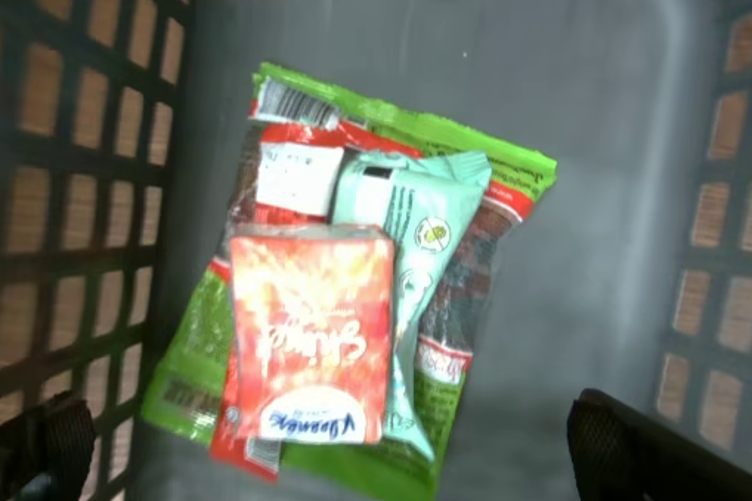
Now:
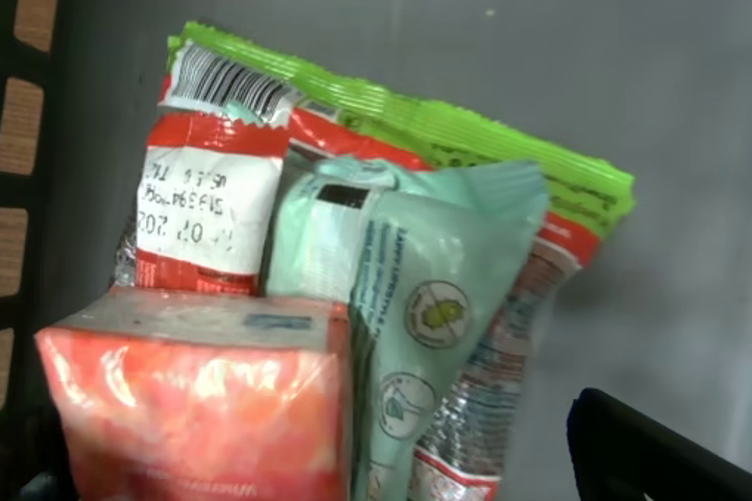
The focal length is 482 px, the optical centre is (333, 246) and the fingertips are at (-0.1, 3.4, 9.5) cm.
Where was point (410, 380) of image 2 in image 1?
[418, 272]
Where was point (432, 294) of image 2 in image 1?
[429, 224]
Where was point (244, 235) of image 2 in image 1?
[322, 193]
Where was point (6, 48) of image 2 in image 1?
[157, 86]
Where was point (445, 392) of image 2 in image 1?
[437, 285]
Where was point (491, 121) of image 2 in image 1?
[464, 127]
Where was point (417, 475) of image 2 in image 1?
[419, 350]
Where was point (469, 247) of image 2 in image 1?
[449, 199]
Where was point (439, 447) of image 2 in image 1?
[433, 332]
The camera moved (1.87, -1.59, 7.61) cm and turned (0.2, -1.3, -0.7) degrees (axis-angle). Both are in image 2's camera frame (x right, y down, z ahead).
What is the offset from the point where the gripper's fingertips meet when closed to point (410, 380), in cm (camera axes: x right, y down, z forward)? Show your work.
Match in image 1: (418, 272)
Lens distortion: small
With the camera's turn undone = (418, 272) rotated by (-0.2, 1.3, 0.7) degrees = (429, 275)
Disparity in y = 275 - 380 = -105 px
Pixels from centre = 275 - 246 = 29 px
Depth = (focal length · move down - pixels from centre · move ahead) / disparity = (482 · (-1.59) - 29 · 7.61) / (-105) = (-766.38 - 220.69) / (-105) = -987.07 / (-105) = 9.4 cm
Right of the camera = (x - centre x) · depth / focal length = (410 - 333) · 9.4 / 482 = 1.5 cm
Down from the camera = (y - centre y) · depth / focal length = (380 - 246) · 9.4 / 482 = 2.6 cm
Offset = (right, down, depth) - fingertips = (1.5, 2.6, 9.4) - (-0.1, 3.4, 9.5) = (1.6, -0.8, -0.1) cm
Between the fingers? yes
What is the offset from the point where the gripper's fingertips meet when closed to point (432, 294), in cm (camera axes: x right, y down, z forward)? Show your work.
Match in image 1: (429, 224)
Lens distortion: small
With the camera's turn undone = (429, 224) rotated by (-0.2, 1.3, 0.7) degrees = (441, 227)
Disparity in y = 227 - 294 = -67 px
Pixels from centre = 227 - 246 = -19 px
Depth = (focal length · move down - pixels from centre · move ahead) / disparity = (482 · (-1.59) - (-19) · 7.61) / (-67) = (-766.38 - (-144.59)) / (-67) = -621.79 / (-67) = 9.3 cm
Right of the camera = (x - centre x) · depth / focal length = (432 - 333) · 9.3 / 482 = 1.9 cm
Down from the camera = (y - centre y) · depth / focal length = (294 - 246) · 9.3 / 482 = 0.9 cm
Offset = (right, down, depth) - fingertips = (1.9, 0.9, 9.3) - (-0.1, 3.4, 9.5) = (2.0, -2.5, -0.2) cm
Between the fingers? no
